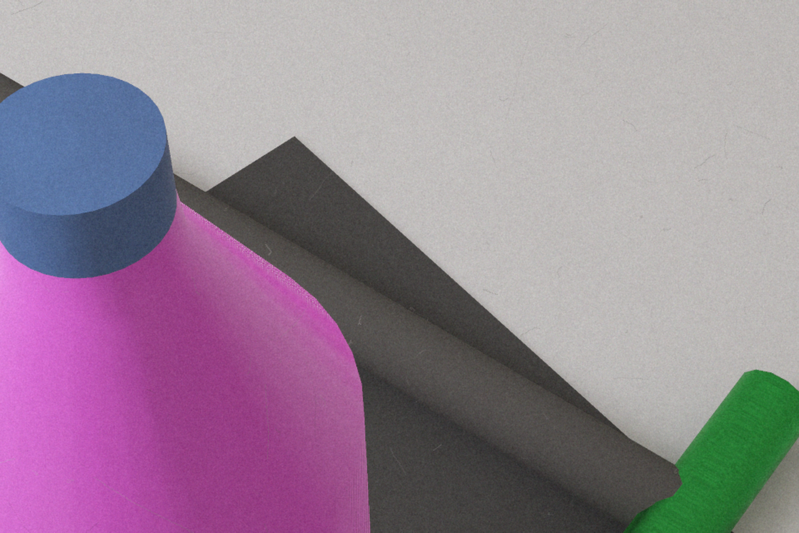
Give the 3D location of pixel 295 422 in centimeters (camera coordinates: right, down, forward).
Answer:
(-1.9, 2.8, 34.1)

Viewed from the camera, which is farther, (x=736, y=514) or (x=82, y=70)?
(x=82, y=70)

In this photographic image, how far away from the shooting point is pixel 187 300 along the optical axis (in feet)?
1.05

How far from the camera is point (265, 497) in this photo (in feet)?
1.10

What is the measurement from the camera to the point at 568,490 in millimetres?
610

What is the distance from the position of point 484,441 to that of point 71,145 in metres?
0.34

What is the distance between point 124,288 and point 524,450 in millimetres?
319

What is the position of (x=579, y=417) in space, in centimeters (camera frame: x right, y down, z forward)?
(5.8, 4.8, 61.0)

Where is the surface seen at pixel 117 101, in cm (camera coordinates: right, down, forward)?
(-4.5, -2.7, 30.6)

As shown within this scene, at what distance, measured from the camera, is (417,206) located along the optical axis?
698 mm

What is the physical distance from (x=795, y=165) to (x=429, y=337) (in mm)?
170

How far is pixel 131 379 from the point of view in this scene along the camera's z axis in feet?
1.04

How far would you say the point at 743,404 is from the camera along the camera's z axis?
24.02 inches

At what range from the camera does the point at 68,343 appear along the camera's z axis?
31.3 cm

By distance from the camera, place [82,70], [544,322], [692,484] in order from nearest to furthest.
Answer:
[692,484] < [544,322] < [82,70]

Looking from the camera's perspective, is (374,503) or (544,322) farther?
(544,322)

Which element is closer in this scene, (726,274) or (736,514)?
(736,514)

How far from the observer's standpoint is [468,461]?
24.75 inches

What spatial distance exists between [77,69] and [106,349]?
44.6 centimetres

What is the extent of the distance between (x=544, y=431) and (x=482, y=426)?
2.2 cm

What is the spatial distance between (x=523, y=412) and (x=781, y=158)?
0.17 metres

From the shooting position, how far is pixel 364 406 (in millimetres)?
643

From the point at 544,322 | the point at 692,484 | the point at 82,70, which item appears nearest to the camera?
the point at 692,484
